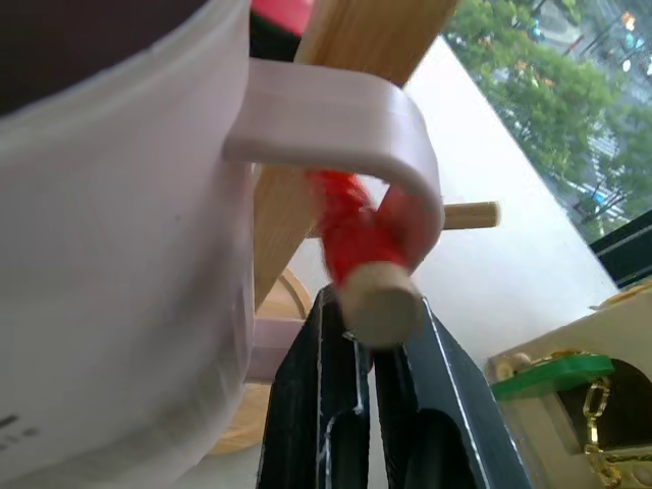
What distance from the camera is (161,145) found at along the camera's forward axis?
0.05 meters

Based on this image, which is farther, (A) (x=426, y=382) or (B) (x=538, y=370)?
(B) (x=538, y=370)

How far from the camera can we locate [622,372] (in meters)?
0.21

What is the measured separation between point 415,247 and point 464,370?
23 mm

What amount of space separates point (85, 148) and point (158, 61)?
1.3 centimetres

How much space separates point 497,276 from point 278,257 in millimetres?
297

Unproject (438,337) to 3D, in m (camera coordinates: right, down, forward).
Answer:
(0.020, 0.016, 0.070)

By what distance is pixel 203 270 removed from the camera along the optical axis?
0.226ft

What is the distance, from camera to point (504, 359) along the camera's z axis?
28.6cm

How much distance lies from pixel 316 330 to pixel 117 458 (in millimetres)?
56

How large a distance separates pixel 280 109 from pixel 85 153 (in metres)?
0.03

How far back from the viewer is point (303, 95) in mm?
61

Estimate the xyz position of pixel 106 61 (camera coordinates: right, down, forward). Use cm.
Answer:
(-2.4, -2.1, 4.5)

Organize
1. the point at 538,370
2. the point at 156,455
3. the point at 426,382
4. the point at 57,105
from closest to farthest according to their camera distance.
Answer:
the point at 57,105 → the point at 426,382 → the point at 156,455 → the point at 538,370

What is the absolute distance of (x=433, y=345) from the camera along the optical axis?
0.07 metres

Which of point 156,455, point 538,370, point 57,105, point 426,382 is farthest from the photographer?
point 538,370

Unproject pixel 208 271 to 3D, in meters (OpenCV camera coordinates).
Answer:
(-0.020, 0.005, 0.070)

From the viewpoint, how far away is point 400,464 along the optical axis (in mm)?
63

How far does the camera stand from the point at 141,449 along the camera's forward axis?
9.1 cm

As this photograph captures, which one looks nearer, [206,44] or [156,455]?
[206,44]

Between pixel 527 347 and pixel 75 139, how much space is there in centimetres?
29.6

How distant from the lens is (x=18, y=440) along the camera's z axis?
0.07m
